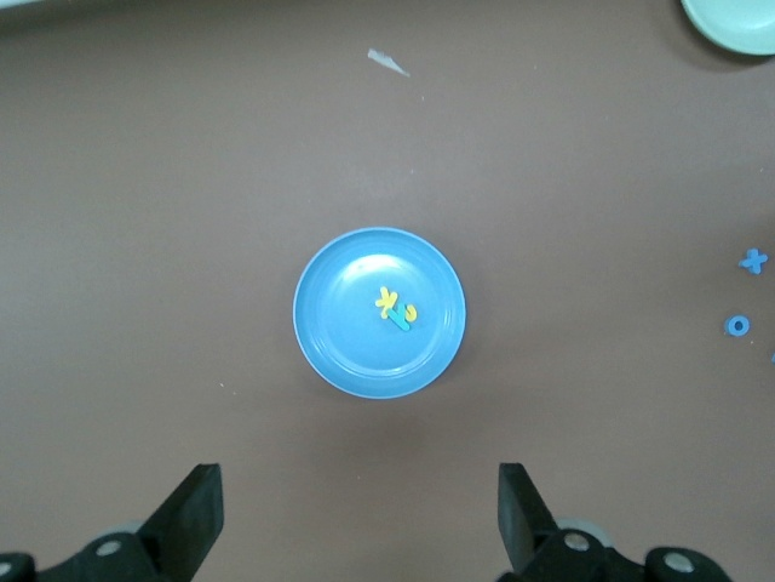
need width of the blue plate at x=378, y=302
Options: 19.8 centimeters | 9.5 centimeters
19.8 centimeters
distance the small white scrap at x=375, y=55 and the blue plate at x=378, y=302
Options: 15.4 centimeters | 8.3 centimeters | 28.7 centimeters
28.7 centimeters
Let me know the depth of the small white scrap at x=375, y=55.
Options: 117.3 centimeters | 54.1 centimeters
54.1 centimeters
